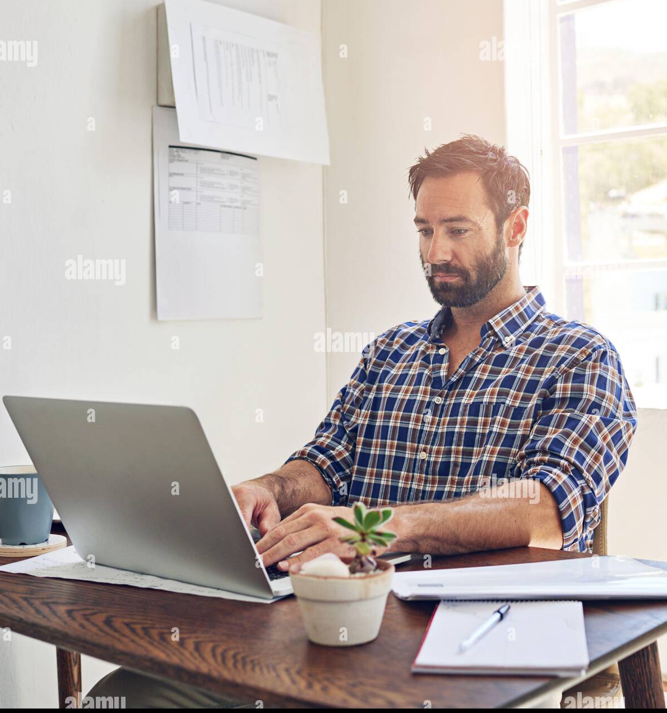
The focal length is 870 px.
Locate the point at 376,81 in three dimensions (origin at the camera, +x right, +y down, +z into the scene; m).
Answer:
(0.12, -0.74, 2.35)

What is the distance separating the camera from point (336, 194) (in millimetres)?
2415

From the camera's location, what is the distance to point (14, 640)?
1700 mm

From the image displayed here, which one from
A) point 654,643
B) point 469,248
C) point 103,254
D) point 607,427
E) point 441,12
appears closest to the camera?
point 654,643

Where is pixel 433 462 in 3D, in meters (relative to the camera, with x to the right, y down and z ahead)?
(0.17, 0.18, 1.47)

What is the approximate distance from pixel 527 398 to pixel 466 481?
0.17 metres

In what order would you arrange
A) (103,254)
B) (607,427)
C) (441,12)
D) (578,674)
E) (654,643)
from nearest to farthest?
1. (578,674)
2. (654,643)
3. (607,427)
4. (103,254)
5. (441,12)

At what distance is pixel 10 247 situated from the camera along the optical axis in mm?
1693

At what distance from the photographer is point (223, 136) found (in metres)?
2.03

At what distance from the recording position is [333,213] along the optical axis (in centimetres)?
242

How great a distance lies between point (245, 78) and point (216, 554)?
1514 millimetres

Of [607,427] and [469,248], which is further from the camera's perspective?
[469,248]

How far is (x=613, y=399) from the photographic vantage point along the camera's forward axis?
1.31 metres

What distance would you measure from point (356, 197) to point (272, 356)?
51cm

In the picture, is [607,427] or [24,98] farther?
[24,98]

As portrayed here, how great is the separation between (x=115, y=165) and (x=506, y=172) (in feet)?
2.76

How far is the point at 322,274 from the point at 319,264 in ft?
0.09

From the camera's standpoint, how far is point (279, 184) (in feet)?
7.47

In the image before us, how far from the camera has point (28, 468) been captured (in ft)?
4.00

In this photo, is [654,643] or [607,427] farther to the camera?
[607,427]

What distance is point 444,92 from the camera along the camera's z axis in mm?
2220

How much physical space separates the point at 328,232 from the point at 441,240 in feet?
2.85

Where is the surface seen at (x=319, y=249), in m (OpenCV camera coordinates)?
(-0.04, -0.30, 2.42)
